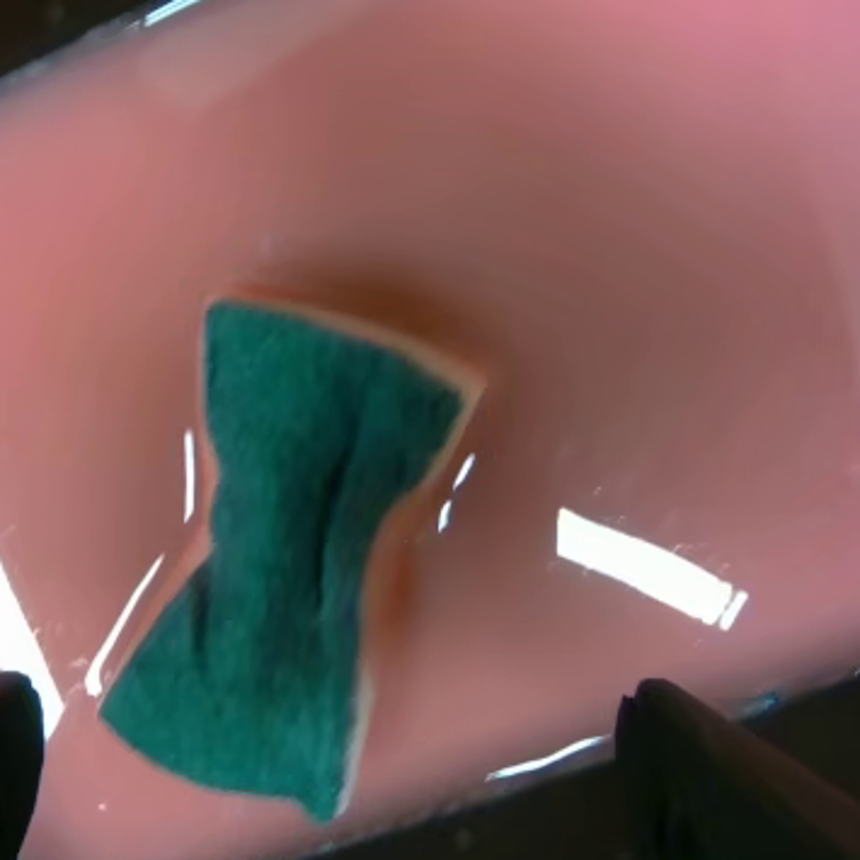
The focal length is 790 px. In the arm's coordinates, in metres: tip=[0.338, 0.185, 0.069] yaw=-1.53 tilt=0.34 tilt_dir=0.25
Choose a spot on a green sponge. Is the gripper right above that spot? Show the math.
Green sponge: pixel (333, 420)
Where the gripper would land: (344, 594)
Gap right in the image ~ -0.002 m
Gap up in the image ~ 0.032 m
Image right, in the arm's axes = (cos(yaw), sin(yaw)) = (cos(-1.53), sin(-1.53)) = (0.041, -0.999)
Image up, in the arm's axes = (-sin(yaw), cos(yaw)) = (0.999, 0.041)
Move = gap right * image right + gap up * image up = -0.002 * (0.041, -0.999) + 0.032 * (0.999, 0.041) = (0.032, 0.003) m
Target = tip + move = (0.338, 0.185) + (0.032, 0.003) = (0.370, 0.188) m
Length of the move = sqrt(0.032**2 + 0.003**2) = 0.032 m
Lined up (within 0.02 m)? 0.032 >= 0.02, so no
